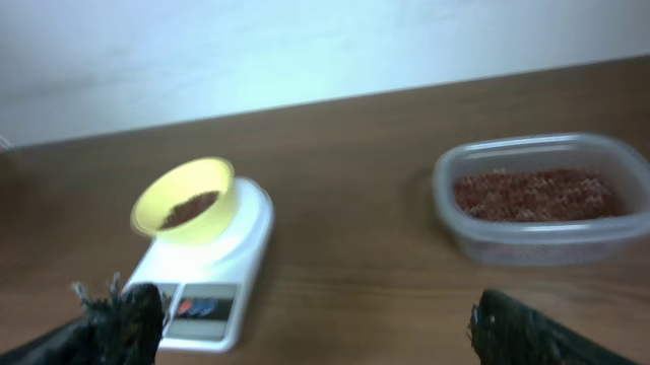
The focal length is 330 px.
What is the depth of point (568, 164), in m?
0.315
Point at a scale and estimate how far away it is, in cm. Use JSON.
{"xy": [204, 274], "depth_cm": 36.0}
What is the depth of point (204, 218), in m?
0.343
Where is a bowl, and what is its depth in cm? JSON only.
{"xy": [204, 175], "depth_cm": 42.7}
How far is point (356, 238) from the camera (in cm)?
37.5
